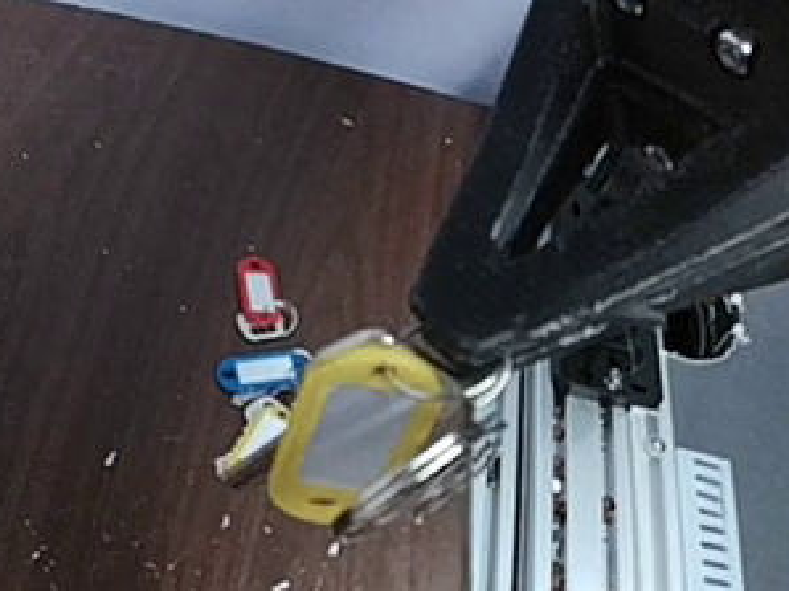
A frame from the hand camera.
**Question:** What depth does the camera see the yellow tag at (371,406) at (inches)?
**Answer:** 5.2

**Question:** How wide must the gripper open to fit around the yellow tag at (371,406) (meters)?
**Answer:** 0.019

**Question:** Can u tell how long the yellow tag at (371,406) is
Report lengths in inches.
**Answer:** 1.3

